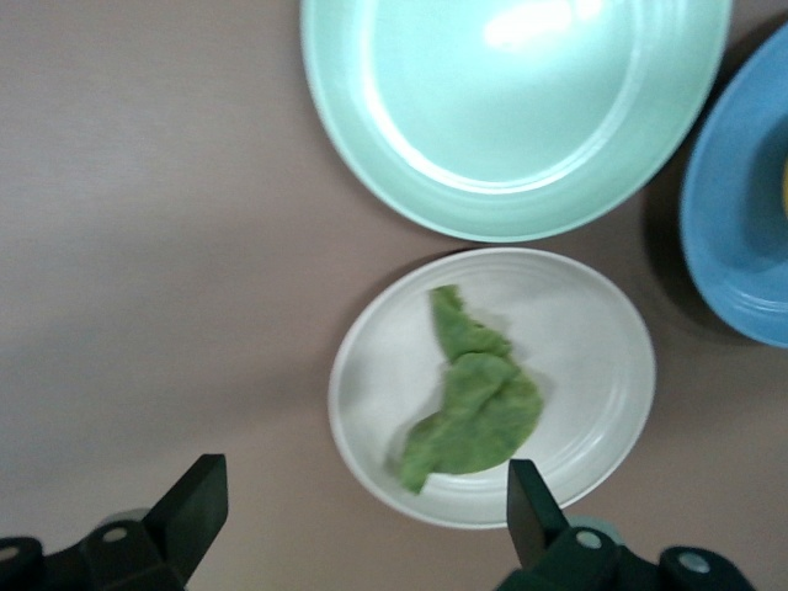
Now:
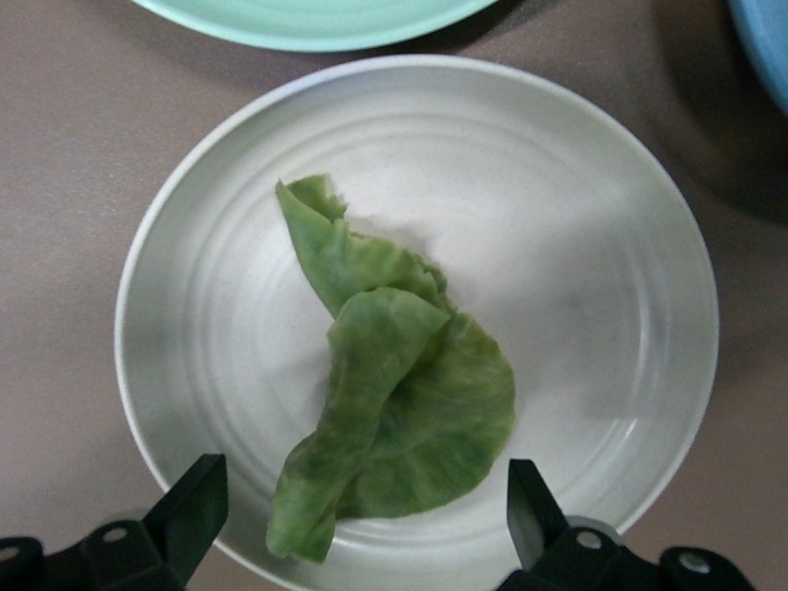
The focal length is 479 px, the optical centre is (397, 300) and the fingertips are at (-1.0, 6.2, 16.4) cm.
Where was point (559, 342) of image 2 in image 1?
[567, 386]
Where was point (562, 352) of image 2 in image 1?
[568, 391]
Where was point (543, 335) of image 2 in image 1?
[560, 381]
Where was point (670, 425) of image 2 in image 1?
[620, 440]
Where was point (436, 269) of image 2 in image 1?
[509, 341]
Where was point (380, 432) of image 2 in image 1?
[466, 427]
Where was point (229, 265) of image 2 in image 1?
[394, 325]
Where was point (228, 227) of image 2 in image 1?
[397, 307]
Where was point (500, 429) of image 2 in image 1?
[527, 430]
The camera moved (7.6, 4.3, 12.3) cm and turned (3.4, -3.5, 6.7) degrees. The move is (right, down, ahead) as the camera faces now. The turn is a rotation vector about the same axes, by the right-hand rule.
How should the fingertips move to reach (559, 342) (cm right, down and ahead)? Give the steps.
In image 1: (567, 386)
Lens distortion: small
With the camera's turn undone = (567, 386) rotated by (-3.4, 3.5, -6.7) degrees = (614, 395)
Disparity in x = 614 − 559 = 55 px
Pixels from centre = 614 − 397 = 217 px
Depth = (focal length × move right − pixels from centre × move ahead) ÷ disparity = (479 × 7.6 − 217 × 12.3) ÷ 55 = (3640.4 − 2669.1) ÷ 55 = 971.3 ÷ 55 = 17.7 cm
Right of the camera = (x − centre x) × depth ÷ focal length = (559 − 397) × 17.7 ÷ 479 = 6.0 cm
Down from the camera = (y − centre y) × depth ÷ focal length = (342 − 300) × 17.7 ÷ 479 = 1.6 cm
From the fingertips = (right, down, depth) − fingertips = (6.0, 1.6, 17.7) − (-1.0, 6.2, 16.4) = (7.0, -4.6, 1.3) cm
Between the fingers? no
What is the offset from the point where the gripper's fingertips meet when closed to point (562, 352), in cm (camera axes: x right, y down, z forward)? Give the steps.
In image 1: (568, 391)
Lens distortion: small
With the camera's turn undone = (568, 391) rotated by (-3.4, 3.5, -6.7) degrees = (616, 400)
Disparity in x = 616 − 562 = 54 px
Pixels from centre = 616 − 397 = 219 px
Depth = (focal length × move right − pixels from centre × move ahead) ÷ disparity = (479 × 7.6 − 219 × 12.3) ÷ 54 = (3640.4 − 2693.7) ÷ 54 = 946.7 ÷ 54 = 17.5 cm
Right of the camera = (x − centre x) × depth ÷ focal length = (562 − 397) × 17.5 ÷ 479 = 6.0 cm
Down from the camera = (y − centre y) × depth ÷ focal length = (352 − 300) × 17.5 ÷ 479 = 1.9 cm
From the fingertips = (right, down, depth) − fingertips = (6.0, 1.9, 17.5) − (-1.0, 6.2, 16.4) = (7.0, -4.3, 1.1) cm
Between the fingers? no
